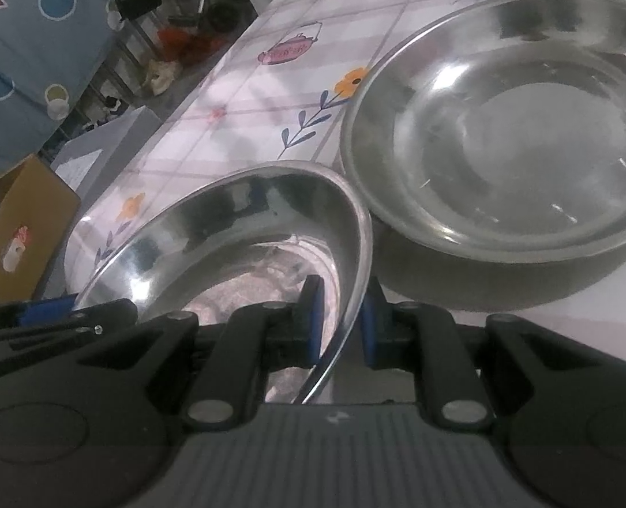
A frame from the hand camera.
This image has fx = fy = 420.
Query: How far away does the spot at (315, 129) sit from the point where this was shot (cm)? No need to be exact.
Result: 30 centimetres.
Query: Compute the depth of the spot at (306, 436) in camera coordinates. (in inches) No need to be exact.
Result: 2 inches or so.
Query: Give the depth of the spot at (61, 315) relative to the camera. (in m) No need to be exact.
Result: The spot at (61, 315) sits about 0.20 metres away.
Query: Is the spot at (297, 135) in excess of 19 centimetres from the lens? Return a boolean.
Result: true
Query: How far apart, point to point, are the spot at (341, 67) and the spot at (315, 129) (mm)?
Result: Around 79 millimetres.
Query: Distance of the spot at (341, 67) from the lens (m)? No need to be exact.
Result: 0.33 metres from the camera.
